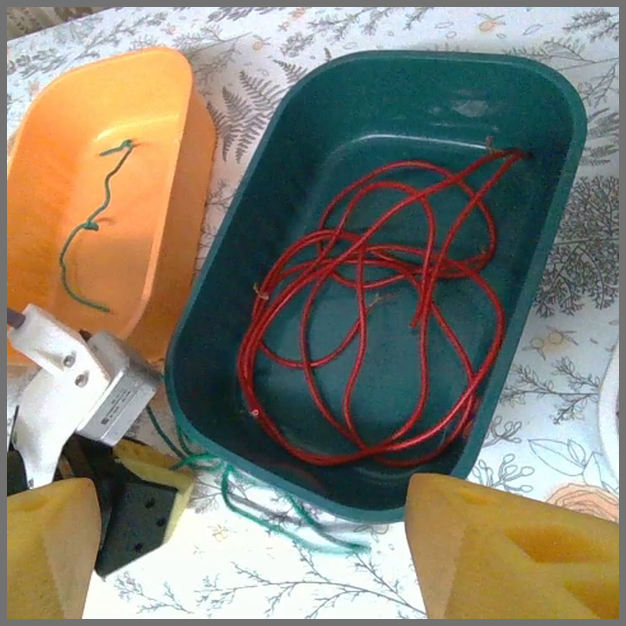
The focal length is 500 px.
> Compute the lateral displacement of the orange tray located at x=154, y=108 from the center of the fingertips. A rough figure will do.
left: 76 millimetres
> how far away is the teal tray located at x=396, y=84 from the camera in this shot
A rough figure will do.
296 millimetres
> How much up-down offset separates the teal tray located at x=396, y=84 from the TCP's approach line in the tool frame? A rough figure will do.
up: 70 millimetres
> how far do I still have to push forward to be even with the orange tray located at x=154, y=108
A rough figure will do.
384 millimetres
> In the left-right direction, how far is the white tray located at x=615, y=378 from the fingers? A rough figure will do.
right: 168 millimetres
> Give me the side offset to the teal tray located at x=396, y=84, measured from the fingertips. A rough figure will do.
right: 91 millimetres
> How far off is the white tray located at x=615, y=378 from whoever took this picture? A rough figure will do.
224 millimetres
